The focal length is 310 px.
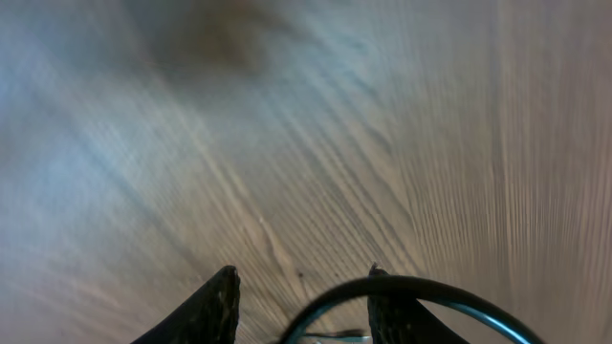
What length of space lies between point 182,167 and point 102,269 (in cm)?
12.9

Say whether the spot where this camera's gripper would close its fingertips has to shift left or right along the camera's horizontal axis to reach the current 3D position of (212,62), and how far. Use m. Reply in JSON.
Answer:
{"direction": "left", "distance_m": 0.058}

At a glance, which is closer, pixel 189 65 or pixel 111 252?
pixel 189 65

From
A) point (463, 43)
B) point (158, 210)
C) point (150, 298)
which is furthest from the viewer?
point (150, 298)

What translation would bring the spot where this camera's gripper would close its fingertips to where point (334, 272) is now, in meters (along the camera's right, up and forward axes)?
(0.029, -0.069, 0.223)

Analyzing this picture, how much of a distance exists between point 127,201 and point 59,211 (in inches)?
1.97

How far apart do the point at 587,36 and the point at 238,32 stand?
9.75 inches

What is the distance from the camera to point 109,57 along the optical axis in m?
0.183

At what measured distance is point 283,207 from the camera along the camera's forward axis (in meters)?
0.262

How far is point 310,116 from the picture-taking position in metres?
0.222

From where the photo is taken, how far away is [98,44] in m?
0.178

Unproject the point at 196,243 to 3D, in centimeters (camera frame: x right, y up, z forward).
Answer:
(-9.6, -6.1, 26.8)

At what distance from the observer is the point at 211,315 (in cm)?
6.8

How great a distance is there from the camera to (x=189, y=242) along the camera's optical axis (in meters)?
0.266

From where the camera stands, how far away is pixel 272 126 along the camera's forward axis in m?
0.222

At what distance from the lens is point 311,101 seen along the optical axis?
0.711 feet

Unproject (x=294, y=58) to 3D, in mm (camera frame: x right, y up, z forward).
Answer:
(-8, 73, 200)

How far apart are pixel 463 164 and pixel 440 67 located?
0.094m

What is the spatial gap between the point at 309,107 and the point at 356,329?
0.294 meters

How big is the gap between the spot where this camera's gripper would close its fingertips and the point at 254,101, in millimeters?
145

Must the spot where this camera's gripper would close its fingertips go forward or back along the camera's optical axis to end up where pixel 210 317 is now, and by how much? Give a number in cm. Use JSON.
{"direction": "back", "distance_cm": 2.8}

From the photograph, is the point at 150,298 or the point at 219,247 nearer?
the point at 219,247

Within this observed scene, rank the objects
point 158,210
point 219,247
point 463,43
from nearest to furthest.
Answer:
point 463,43, point 158,210, point 219,247

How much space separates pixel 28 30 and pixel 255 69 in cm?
12.5

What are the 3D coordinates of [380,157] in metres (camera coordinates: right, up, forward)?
(0.059, 0.012, 0.251)

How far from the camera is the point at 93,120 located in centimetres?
20.0

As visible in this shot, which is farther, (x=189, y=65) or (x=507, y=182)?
(x=507, y=182)
